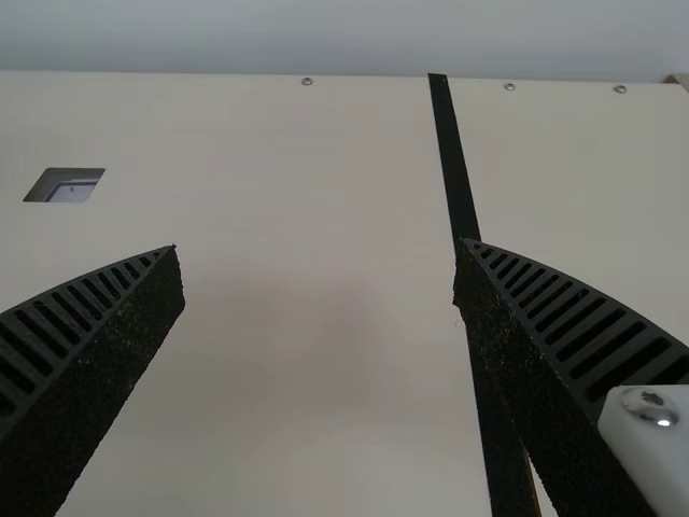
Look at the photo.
Of the pair pixel (415, 475) and pixel (268, 281), the one farther out is pixel (268, 281).
distance from pixel (268, 281) to pixel (474, 352) is roughly 16.7 centimeters
Pixel (474, 352) sits 30.3 centimeters from the camera.
